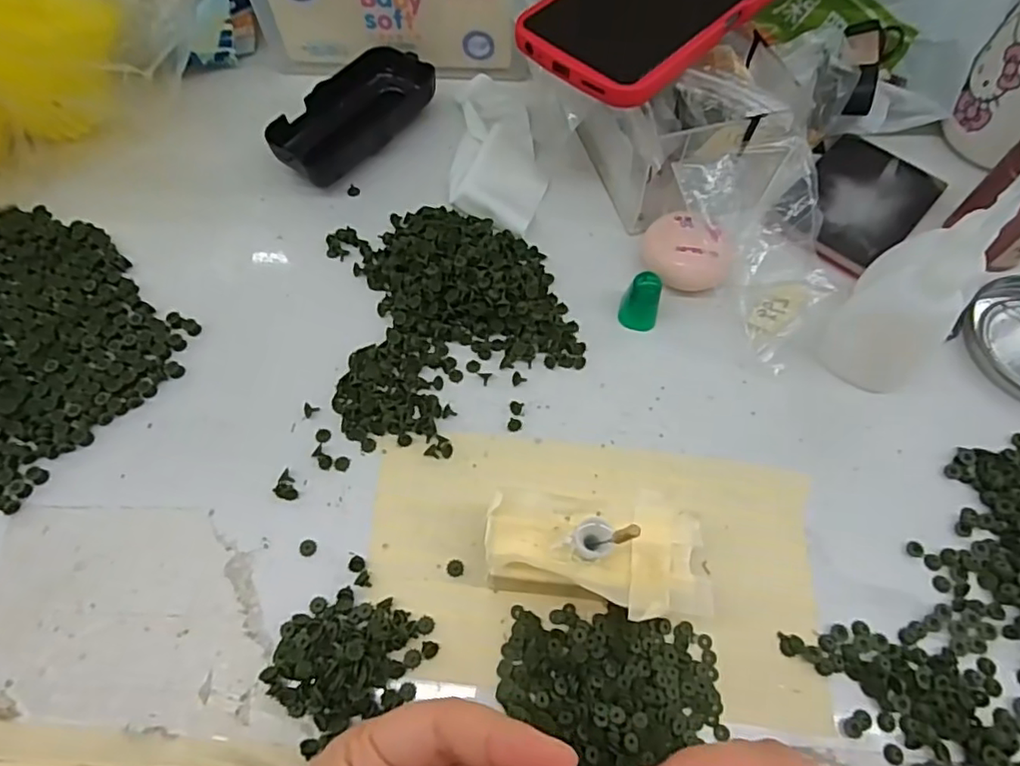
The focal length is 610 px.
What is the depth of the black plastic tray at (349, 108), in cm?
38.1
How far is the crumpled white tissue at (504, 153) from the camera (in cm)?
37.6
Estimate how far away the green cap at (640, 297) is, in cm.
31.7
